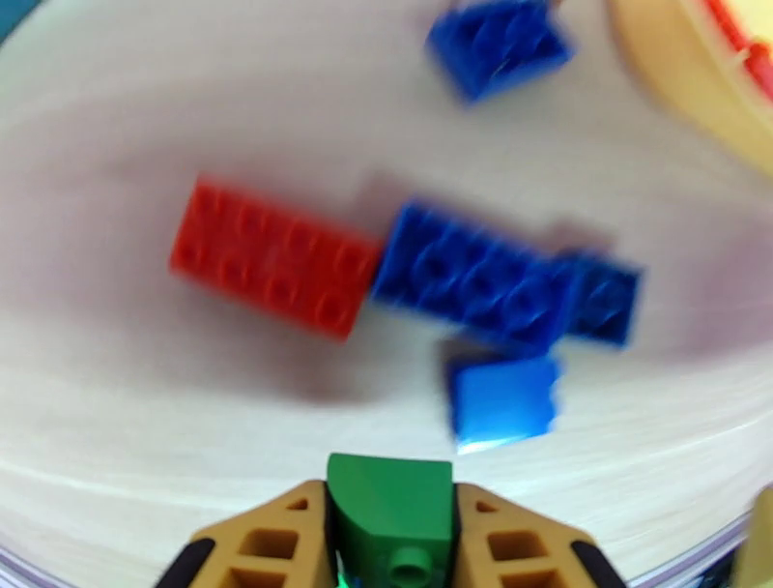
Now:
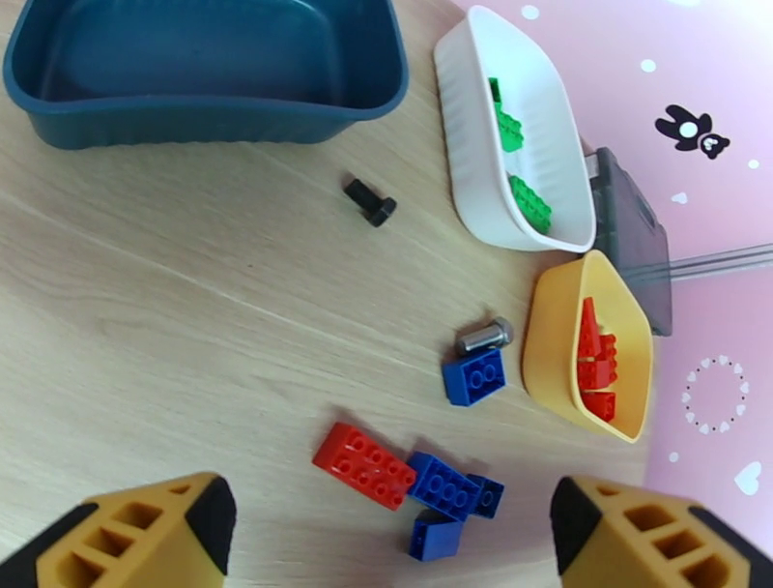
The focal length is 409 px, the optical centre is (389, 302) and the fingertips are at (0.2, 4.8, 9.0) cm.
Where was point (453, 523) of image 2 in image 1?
[531, 361]
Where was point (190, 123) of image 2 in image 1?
out of view
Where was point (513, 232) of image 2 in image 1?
out of view
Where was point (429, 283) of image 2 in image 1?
out of view
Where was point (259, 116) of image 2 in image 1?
out of view
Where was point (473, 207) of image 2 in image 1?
out of view
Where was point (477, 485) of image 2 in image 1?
[569, 267]
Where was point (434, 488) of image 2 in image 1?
[439, 281]
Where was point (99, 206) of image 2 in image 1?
out of view
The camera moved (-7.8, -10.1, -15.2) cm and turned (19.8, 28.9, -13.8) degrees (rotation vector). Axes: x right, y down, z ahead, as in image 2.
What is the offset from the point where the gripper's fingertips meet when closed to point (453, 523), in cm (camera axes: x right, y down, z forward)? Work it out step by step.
Match in image 1: (531, 361)
Lens distortion: small
Corrected for the turn = (531, 361) rotated by (-19.8, -28.9, 13.8) degrees = (284, 526)
Shift in x = 284 - 453 = -169 px
Pixels from centre = 284 - 389 = -105 px
Depth = (focal length * move right - pixels from centre * move ahead) / shift = (409 * (-7.8) - (-105) * (-15.2)) / (-169) = (-3190.2 - 1596) / (-169) = -4786.2 / (-169) = 28.3 cm
Right of the camera: about 5.1 cm
Down from the camera: about 17.4 cm
Offset = (right, down, depth) - fingertips = (5.1, 17.4, 28.3) - (0.2, 4.8, 9.0) = (4.9, 12.6, 19.3) cm
Between the fingers? no
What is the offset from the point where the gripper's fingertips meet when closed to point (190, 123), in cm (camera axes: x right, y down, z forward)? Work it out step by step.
Match in image 1: out of view, so can't triangulate
Depth: about 16.9 cm
Right of the camera: about -9.9 cm
Down from the camera: about -8.9 cm
Offset = (right, down, depth) - fingertips = (-9.9, -8.9, 16.9) - (0.2, 4.8, 9.0) = (-10.1, -13.7, 7.9) cm
Between the fingers? no
